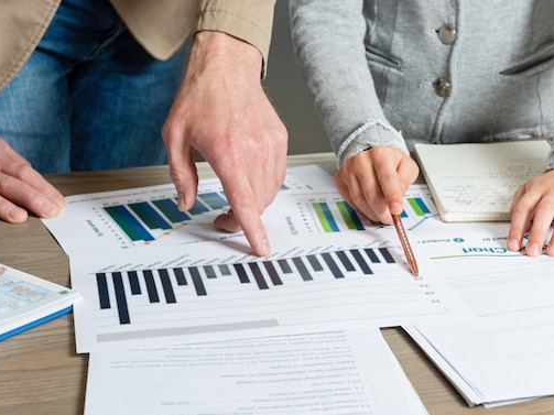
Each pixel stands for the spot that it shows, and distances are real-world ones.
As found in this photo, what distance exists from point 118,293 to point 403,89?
2.32 feet

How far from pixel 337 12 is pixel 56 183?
502 mm

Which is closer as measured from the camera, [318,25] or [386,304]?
[386,304]

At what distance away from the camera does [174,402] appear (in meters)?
0.61

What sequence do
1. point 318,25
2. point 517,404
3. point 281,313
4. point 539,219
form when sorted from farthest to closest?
point 318,25, point 539,219, point 281,313, point 517,404

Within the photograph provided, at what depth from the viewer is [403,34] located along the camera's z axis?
1264 mm

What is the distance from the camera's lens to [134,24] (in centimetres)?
124

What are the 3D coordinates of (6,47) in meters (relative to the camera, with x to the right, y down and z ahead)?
(-0.40, -0.24, 1.14)

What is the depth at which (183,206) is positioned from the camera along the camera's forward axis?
36.2 inches

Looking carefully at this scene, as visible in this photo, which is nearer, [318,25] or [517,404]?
[517,404]

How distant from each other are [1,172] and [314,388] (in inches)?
22.9

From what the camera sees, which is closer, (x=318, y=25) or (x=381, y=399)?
(x=381, y=399)

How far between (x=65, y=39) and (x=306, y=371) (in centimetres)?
83

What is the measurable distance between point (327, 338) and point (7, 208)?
481mm

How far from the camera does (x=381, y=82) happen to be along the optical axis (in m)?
1.33

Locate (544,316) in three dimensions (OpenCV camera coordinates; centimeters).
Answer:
(25, 10, 72)

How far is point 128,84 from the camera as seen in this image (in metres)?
1.36

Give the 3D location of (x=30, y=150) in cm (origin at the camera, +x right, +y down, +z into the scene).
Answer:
(-42, -10, 131)

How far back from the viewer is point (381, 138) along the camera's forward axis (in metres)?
1.03

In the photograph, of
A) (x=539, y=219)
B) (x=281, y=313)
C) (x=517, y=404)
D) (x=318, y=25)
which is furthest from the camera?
(x=318, y=25)

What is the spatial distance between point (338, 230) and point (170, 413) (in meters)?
0.40

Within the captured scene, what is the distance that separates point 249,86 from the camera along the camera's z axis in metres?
0.93

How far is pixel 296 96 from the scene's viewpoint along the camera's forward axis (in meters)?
2.62
